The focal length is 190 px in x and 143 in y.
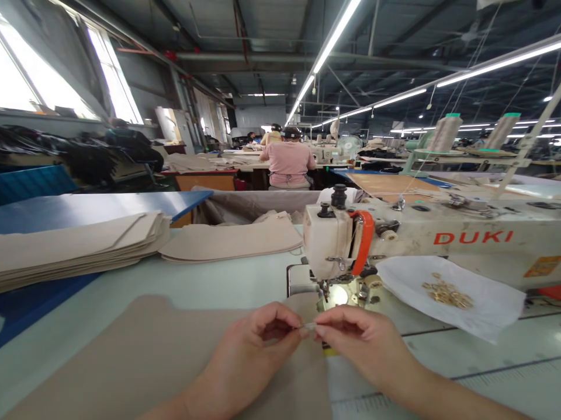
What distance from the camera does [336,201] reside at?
22.7cm

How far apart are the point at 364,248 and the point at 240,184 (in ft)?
5.606

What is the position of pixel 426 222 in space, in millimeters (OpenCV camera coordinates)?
(167, 19, 189)

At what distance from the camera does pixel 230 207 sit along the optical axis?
3.660ft

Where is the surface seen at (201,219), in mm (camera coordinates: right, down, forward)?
(-408, 66, 1111)

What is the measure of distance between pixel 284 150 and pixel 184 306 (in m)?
1.448

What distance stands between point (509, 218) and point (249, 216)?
3.370 feet

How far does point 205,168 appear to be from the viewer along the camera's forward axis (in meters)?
1.783

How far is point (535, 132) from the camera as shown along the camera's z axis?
36.7 centimetres

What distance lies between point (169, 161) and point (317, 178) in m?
1.374

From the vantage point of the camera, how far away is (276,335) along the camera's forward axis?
0.235 m

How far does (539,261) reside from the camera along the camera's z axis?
206mm

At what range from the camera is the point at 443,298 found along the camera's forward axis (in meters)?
0.280

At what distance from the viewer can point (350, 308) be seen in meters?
0.216

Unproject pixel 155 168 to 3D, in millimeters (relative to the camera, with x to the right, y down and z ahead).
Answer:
(-2091, -963, 3707)

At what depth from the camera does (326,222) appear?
19.9cm

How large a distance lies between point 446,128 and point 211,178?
1.618 m
